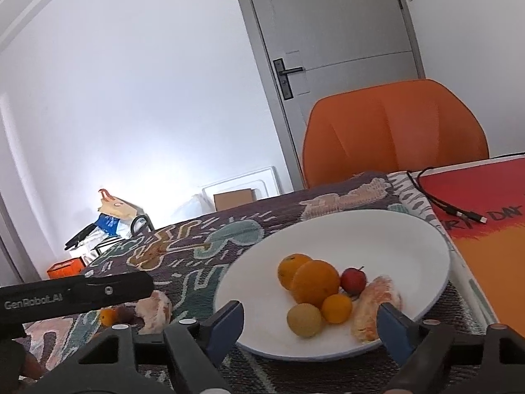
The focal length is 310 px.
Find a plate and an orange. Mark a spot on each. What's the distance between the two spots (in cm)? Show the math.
Plate: pixel (399, 245), depth ≈ 29.1 cm
Orange: pixel (293, 262), depth ≈ 28.6 cm
Gap across the image ≈ 10.3 cm
Depth gap = 29.1 − 28.6 = 0.5 cm
Total distance = √(gap across the image² + depth gap²) = √(10.3² + 0.5²) = 10.3 cm
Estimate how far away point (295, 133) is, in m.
1.689
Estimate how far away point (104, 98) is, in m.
1.574
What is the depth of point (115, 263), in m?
0.513
